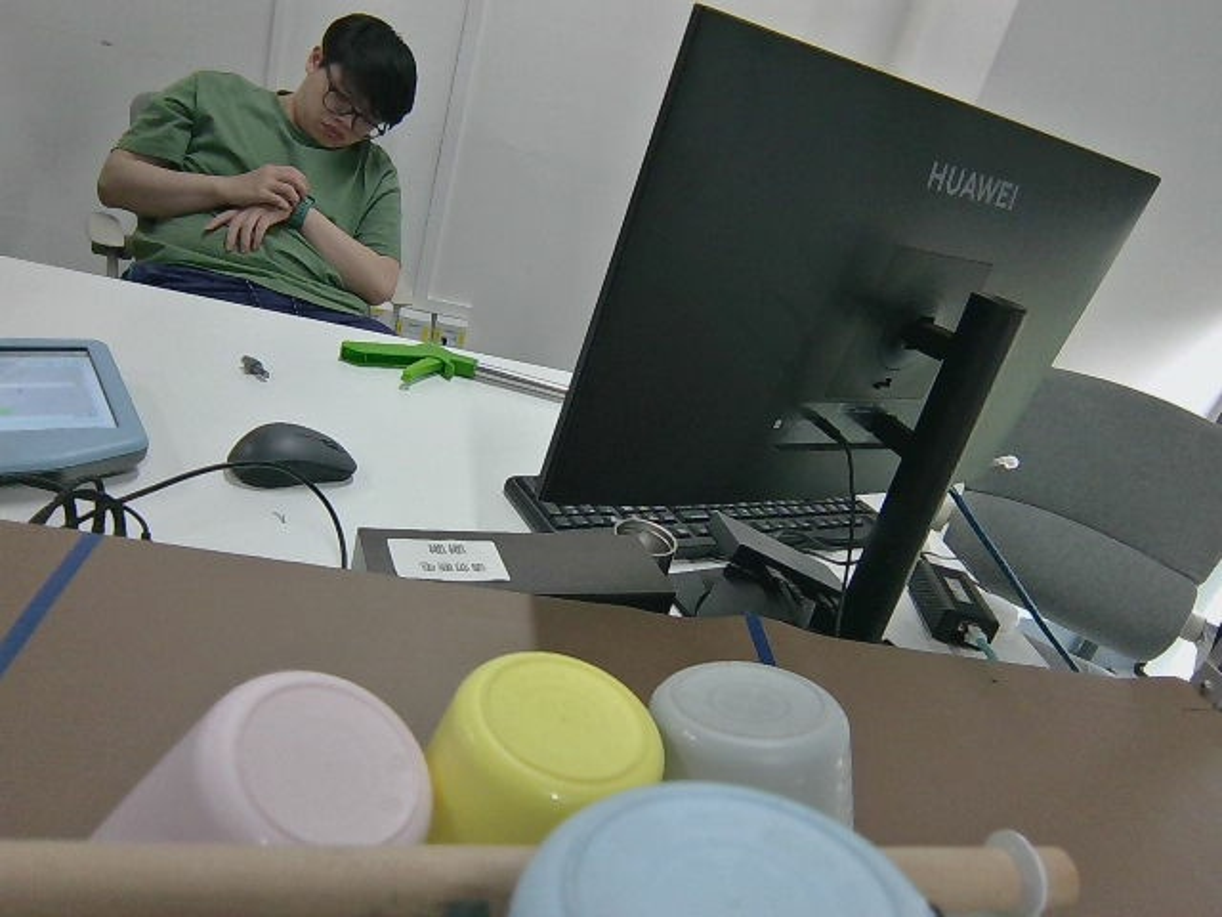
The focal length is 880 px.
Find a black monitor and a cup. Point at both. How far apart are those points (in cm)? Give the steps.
Black monitor: pixel (825, 205), depth ≈ 56.2 cm
Cup: pixel (749, 725), depth ≈ 24.4 cm
Difference in the image plane ≈ 25.3 cm
Depth difference = 56.2 − 24.4 = 31.8 cm
Straight-line distance = √(difference in the image plane² + depth difference²) = √(25.3² + 31.8²) = 40.6 cm
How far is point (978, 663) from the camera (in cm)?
62.4
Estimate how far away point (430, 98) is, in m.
2.165
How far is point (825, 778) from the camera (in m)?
0.237
